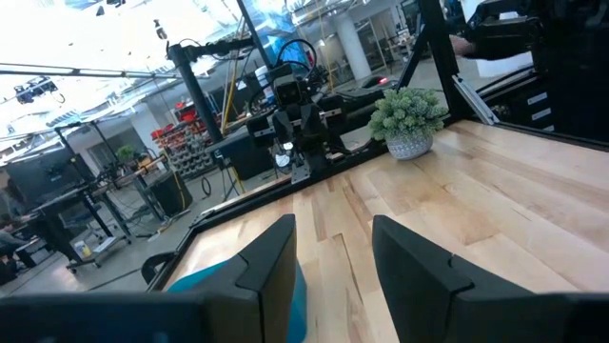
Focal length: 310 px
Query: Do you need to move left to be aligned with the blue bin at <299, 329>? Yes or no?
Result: Yes.
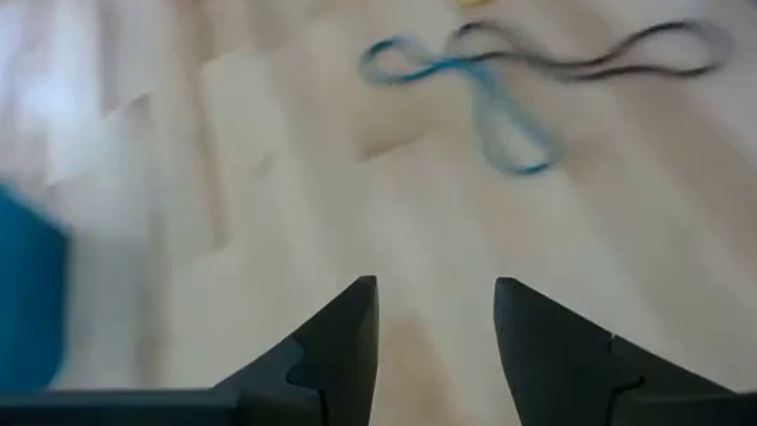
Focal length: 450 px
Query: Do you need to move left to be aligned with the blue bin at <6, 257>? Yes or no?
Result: Yes.
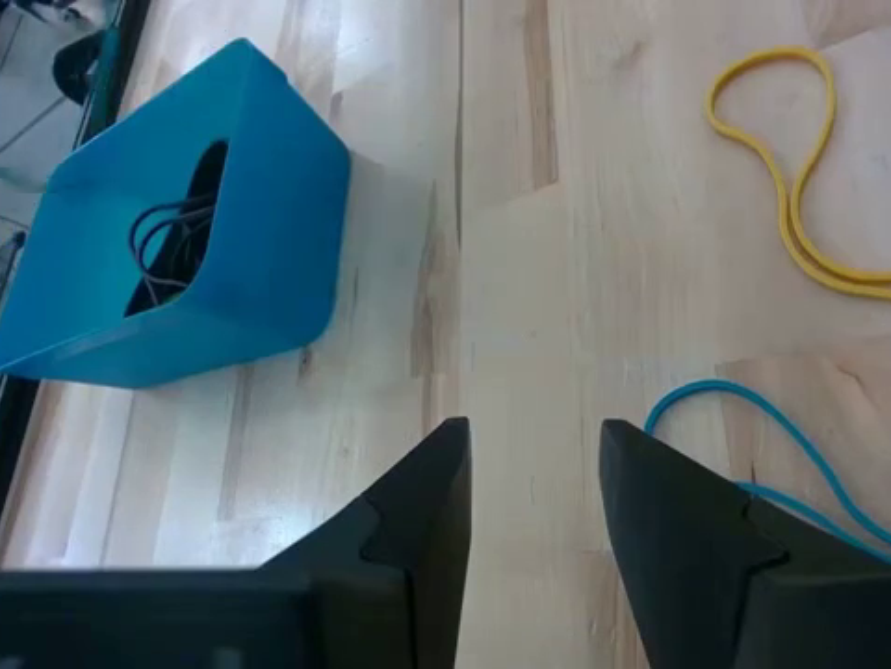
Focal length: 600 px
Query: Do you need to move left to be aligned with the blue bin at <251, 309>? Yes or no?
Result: Yes.
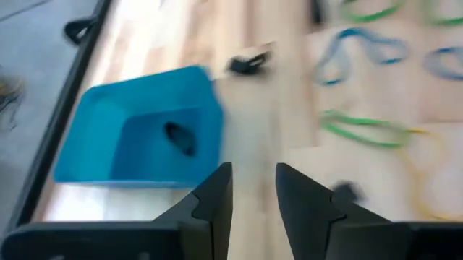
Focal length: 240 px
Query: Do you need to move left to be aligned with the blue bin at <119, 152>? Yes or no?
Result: Yes.
